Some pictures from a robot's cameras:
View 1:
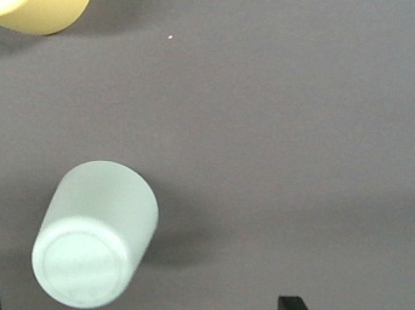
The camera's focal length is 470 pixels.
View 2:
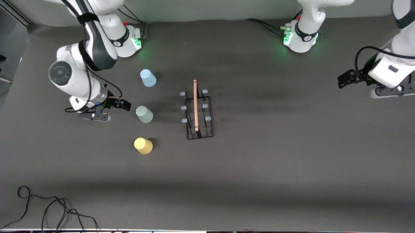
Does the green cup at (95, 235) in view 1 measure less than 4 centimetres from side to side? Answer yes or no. no
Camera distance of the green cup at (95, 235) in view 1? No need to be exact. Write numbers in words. twenty-five centimetres
